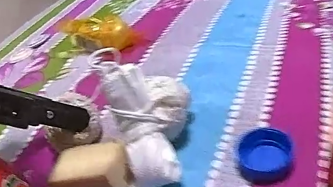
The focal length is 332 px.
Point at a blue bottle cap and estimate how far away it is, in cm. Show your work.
Pixel: (264, 155)
Edges: (235, 156), (293, 156)
Size in the image = 293 − 235 = 58 px
True size ≈ 3.9 cm
Distance from the camera = focal length × true size ÷ size in the image = 332 × 3.9 ÷ 58 = 22.3 cm
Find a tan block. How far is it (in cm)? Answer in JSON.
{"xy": [91, 172], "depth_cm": 19.7}
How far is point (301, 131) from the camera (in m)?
0.233
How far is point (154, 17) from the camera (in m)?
0.447
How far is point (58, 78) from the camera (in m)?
0.367
